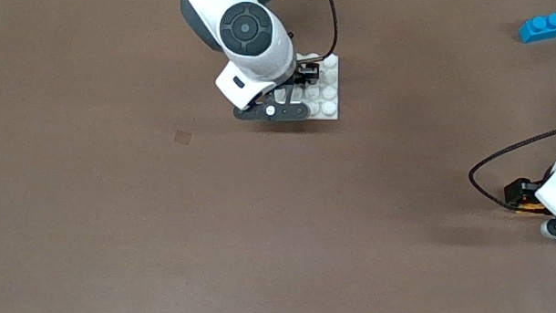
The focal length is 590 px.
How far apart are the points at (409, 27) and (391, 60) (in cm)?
8.3
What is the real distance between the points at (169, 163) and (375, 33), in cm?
47.8
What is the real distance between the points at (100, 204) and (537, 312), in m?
0.779
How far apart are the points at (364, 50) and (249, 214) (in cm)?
39.3
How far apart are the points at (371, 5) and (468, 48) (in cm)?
20.9
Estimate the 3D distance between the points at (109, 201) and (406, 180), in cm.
54.1
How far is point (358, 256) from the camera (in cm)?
103.8
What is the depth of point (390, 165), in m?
1.092
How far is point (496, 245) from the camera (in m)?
1.045
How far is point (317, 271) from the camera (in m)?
1.032
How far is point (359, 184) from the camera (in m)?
1.084
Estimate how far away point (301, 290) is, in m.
1.021
